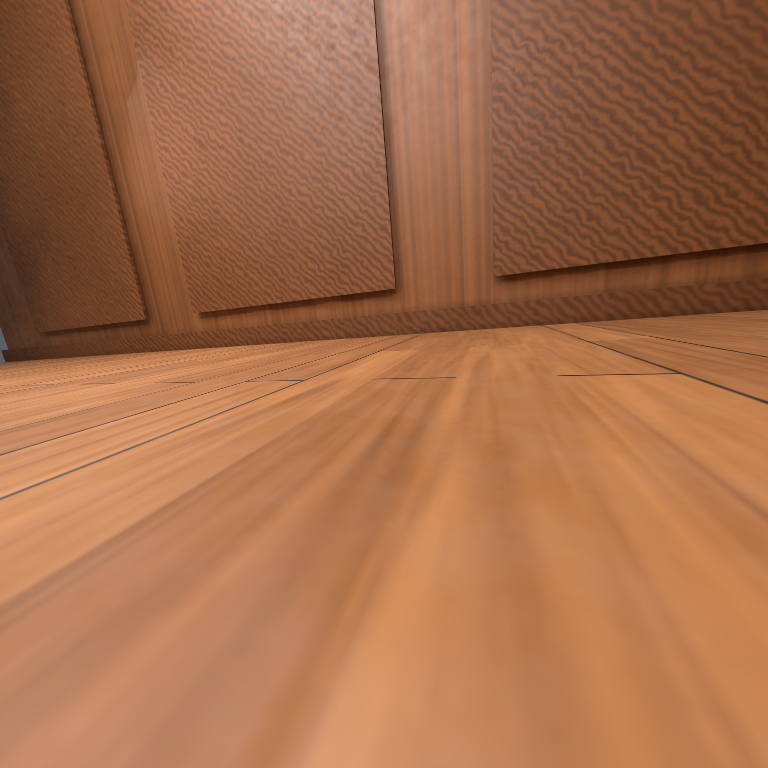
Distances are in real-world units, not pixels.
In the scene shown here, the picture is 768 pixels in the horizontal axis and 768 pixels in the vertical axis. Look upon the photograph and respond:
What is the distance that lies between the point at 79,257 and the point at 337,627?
347.2cm

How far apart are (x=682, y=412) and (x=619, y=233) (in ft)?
4.640

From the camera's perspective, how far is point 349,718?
0.260 feet

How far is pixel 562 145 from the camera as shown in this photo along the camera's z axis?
49.72 inches

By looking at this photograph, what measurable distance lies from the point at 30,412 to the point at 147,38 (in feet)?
8.352

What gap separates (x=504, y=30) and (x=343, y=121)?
76.5cm

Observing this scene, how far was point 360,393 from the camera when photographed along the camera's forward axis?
42.7 cm

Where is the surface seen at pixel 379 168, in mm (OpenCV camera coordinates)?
(-23, -1085, 1514)

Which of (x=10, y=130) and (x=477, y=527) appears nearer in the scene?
(x=477, y=527)

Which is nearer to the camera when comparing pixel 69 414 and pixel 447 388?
pixel 447 388

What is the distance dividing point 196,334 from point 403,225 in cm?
162.6

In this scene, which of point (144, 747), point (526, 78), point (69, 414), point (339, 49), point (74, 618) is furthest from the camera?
point (339, 49)

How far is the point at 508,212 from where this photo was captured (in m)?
1.380

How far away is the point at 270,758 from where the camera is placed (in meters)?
0.073

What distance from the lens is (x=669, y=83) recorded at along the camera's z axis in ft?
3.680

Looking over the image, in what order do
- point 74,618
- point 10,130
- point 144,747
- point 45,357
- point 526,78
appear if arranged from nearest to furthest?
point 144,747, point 74,618, point 526,78, point 10,130, point 45,357

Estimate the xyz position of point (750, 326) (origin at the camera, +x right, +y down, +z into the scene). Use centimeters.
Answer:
(91.4, -14.3, 75.0)

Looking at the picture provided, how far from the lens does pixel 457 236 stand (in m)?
1.507

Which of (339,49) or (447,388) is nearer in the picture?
(447,388)

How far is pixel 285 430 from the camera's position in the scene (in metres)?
0.303

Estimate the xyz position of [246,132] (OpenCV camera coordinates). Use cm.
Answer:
(-77.5, -141.8, 169.6)

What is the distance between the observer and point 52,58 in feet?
6.604

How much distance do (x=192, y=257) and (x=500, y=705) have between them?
8.279ft
